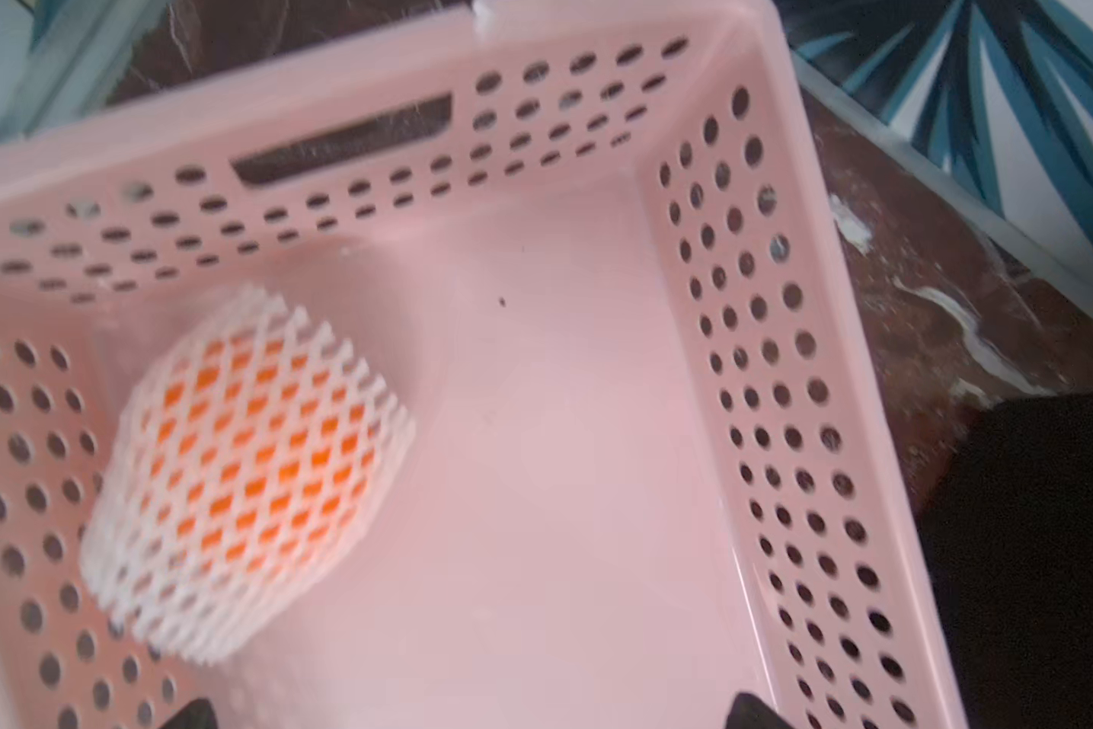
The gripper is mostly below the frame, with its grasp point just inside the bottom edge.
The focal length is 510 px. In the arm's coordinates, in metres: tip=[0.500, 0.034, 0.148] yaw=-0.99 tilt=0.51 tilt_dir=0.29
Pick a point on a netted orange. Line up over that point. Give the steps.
Netted orange: pixel (247, 482)
Where the gripper would land: (425, 562)
Gap right in the image ≈ -0.054 m
Gap up in the image ≈ 0.038 m
Image right, in the arm's axes = (cos(yaw), sin(yaw)) = (cos(-0.99), sin(-0.99)) = (0.549, -0.836)
Image up, in the arm's axes = (-sin(yaw), cos(yaw)) = (0.836, 0.549)
Move = gap right × image right + gap up × image up = -0.054 × (0.549, -0.836) + 0.038 × (0.836, 0.549) = (0.002, 0.066) m
Target = tip + move = (0.500, 0.034) + (0.002, 0.066) = (0.502, 0.100) m
Distance to move = √(0.002² + 0.066²) = 0.066 m
Lined up before moving (within 0.02 m)? 0.066 ≥ 0.02, so no
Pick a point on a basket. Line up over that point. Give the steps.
Basket: pixel (771, 384)
Where the gripper would land: (425, 562)
Gap right in the image ≈ 0.115 m
Gap up in the image ≈ 0.066 m
Image right, in the arm's axes = (cos(yaw), sin(yaw)) = (cos(-0.99), sin(-0.99)) = (0.549, -0.836)
Image up, in the arm's axes = (-sin(yaw), cos(yaw)) = (0.836, 0.549)
Move = gap right × image right + gap up × image up = 0.115 × (0.549, -0.836) + 0.066 × (0.836, 0.549) = (0.118, -0.060) m
Target = tip + move = (0.500, 0.034) + (0.118, -0.060) = (0.618, -0.026) m
Distance to move = √(0.118² + (-0.060)²) = 0.132 m
Lined up before moving (within 0.02 m)? 0.132 ≥ 0.02, so no
